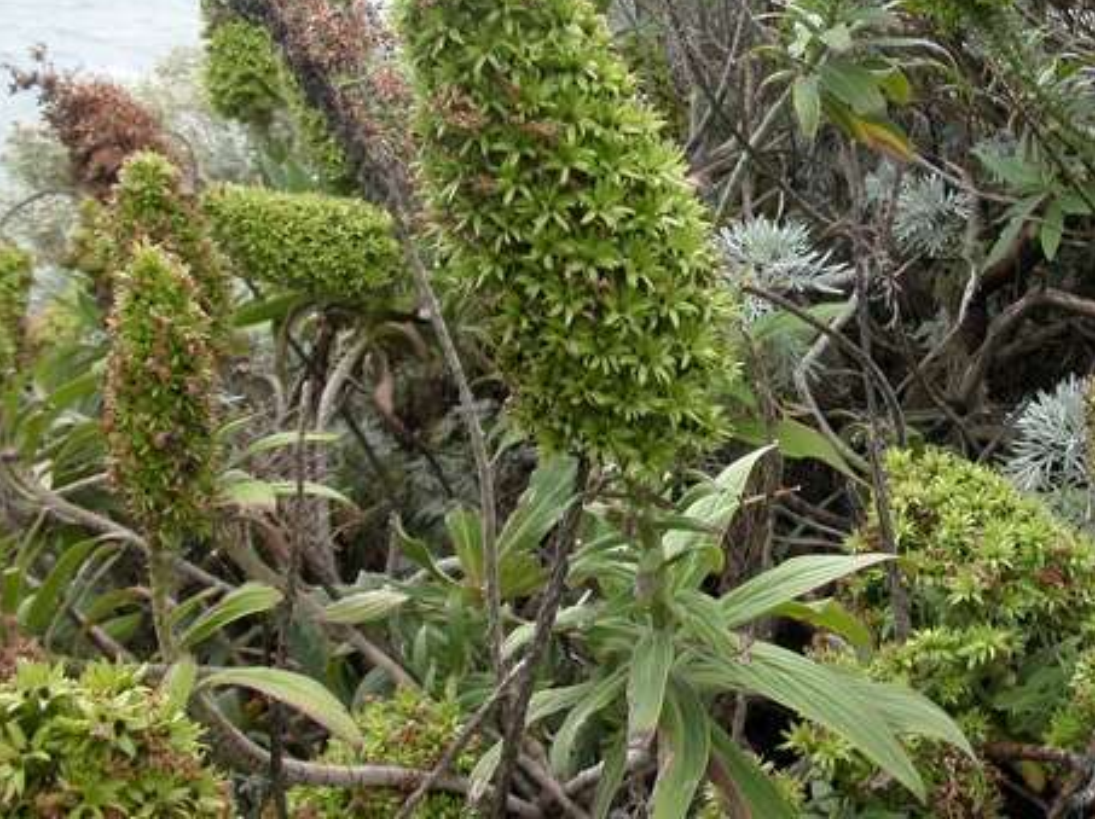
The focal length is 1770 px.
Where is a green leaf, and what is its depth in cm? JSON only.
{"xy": [791, 583], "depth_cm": 81.2}
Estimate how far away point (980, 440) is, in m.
1.300
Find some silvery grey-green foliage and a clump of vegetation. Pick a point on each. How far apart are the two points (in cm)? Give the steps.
Silvery grey-green foliage: at (777, 262), depth ~ 119.8 cm
Clump of vegetation: at (557, 179), depth ~ 69.0 cm
Difference in the image plane ~ 10.1 cm
Depth difference = 119.8 - 69.0 = 50.8 cm
Total distance = sqrt(difference in the image plane**2 + depth difference**2) = sqrt(10.1**2 + 50.8**2) = 51.8 cm
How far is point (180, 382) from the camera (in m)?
0.768
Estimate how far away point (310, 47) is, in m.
0.719
